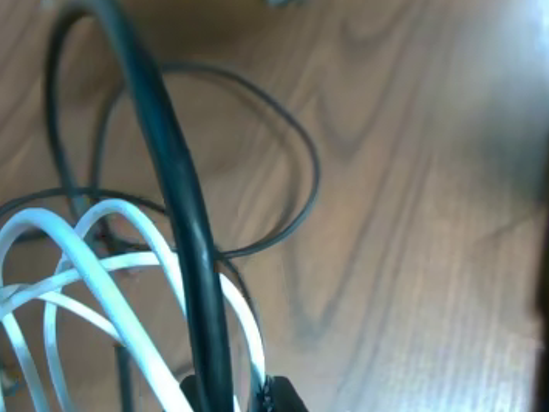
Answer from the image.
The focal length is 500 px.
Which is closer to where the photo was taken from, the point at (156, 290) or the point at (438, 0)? The point at (156, 290).
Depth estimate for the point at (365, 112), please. 40.0 cm.
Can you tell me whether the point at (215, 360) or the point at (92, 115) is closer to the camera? The point at (215, 360).
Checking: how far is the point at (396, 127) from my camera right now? 39.9 cm.
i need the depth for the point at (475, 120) 41.4 cm.
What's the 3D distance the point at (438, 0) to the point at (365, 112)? 14.2 cm.
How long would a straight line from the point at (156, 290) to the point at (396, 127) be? 22.0 cm.
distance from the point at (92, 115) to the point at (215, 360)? 32.8 cm.
